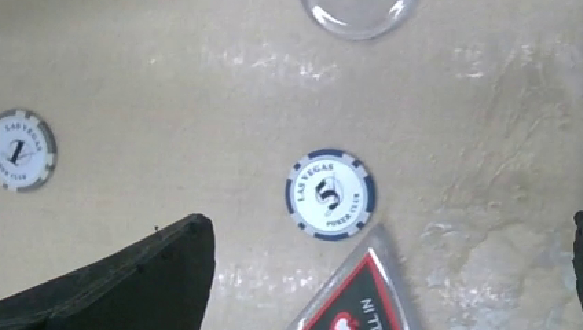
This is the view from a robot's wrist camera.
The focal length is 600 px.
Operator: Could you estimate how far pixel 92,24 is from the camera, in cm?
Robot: 29.6cm.
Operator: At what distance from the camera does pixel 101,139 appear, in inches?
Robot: 11.9in.
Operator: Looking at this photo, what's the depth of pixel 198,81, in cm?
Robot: 28.0cm.
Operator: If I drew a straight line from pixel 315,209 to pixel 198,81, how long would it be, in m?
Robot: 0.079m.
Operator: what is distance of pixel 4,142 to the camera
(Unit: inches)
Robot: 12.6in.
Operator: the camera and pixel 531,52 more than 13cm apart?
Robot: Yes.
